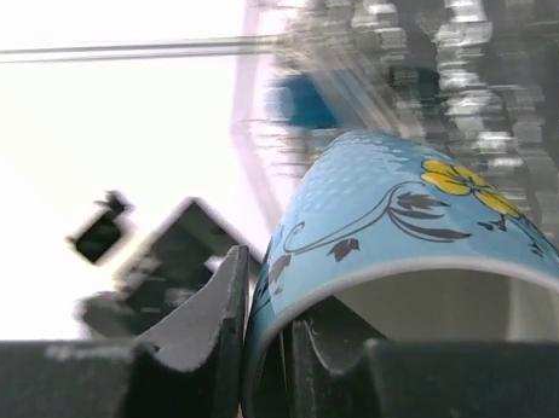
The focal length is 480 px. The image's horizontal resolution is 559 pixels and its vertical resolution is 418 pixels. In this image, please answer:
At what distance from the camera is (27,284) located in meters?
0.862

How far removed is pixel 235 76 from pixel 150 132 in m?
0.218

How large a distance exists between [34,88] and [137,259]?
0.664m

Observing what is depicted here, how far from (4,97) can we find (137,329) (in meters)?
0.708

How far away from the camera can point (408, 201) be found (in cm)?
10.8

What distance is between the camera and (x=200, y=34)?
0.963 meters

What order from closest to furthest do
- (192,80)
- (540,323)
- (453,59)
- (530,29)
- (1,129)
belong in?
(540,323) < (530,29) < (453,59) < (1,129) < (192,80)

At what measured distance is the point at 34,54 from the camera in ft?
2.885

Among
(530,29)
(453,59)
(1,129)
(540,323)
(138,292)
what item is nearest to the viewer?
(540,323)

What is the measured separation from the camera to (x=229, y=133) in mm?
995

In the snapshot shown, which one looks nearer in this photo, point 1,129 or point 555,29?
point 555,29

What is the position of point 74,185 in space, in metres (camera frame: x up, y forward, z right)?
(0.045, 0.895, -0.392)

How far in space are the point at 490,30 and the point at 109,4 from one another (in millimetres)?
622

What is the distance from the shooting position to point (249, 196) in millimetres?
1003

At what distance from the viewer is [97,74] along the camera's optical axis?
0.916m

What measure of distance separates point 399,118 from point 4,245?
0.724 meters

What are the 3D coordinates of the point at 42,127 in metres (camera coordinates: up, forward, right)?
(0.155, 0.881, -0.449)

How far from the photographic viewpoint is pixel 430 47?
0.549 meters

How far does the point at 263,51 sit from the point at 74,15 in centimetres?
39.1

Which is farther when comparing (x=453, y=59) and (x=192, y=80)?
(x=192, y=80)

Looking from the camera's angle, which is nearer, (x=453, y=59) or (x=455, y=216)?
(x=455, y=216)

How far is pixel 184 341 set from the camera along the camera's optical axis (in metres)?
0.074

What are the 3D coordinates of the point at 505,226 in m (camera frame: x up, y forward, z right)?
(-0.004, 0.105, 0.050)
